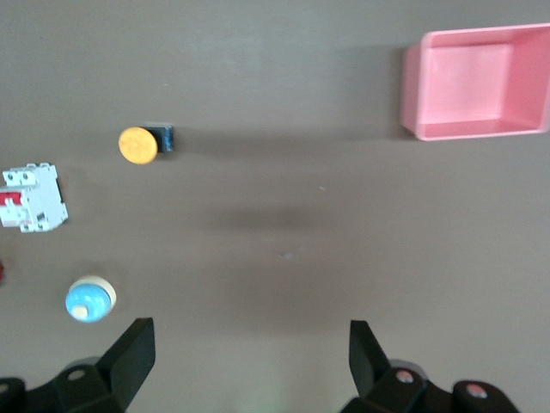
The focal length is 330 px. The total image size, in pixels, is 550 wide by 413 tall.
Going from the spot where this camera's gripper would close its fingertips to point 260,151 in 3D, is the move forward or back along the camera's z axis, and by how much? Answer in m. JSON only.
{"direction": "forward", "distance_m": 0.273}

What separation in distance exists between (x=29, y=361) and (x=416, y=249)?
63.6 centimetres

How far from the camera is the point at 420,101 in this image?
0.367 meters

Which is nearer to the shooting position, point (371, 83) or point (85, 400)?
point (85, 400)

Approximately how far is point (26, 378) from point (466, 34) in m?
0.793

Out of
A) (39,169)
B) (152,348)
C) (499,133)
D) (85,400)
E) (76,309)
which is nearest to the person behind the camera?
(85,400)

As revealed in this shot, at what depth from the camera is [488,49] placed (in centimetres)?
40.1

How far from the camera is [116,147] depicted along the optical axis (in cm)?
42.9

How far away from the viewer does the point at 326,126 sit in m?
0.430

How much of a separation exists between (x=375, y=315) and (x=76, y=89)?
525 millimetres

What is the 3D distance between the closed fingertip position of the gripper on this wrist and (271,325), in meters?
0.383

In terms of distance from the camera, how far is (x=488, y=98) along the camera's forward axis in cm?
42.4

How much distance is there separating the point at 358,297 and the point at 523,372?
13.41 inches

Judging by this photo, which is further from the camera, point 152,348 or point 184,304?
point 184,304

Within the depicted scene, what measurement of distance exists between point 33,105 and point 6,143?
0.211 ft

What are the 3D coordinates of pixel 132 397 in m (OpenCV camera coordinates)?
(-0.056, 0.073, 0.128)

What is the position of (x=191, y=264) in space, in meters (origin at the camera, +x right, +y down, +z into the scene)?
(-0.126, 0.083, 0.486)

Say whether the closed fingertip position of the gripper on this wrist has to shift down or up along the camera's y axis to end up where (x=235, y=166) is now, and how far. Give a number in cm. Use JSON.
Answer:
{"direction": "up", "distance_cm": 11.5}

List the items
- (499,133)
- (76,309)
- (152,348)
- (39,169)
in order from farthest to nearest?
(76,309) > (39,169) > (499,133) > (152,348)

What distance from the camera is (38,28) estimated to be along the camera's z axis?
0.383 m

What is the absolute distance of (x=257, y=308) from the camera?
514mm

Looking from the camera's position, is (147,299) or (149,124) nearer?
(149,124)

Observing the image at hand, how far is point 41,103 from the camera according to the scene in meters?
0.408

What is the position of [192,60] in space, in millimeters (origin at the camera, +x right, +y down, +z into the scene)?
(-102, -177, 399)

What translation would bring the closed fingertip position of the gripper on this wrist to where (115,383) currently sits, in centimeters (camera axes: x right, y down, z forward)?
(-4.5, 0.1, -4.9)

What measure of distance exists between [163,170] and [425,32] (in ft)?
1.219

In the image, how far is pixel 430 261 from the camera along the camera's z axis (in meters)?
0.499
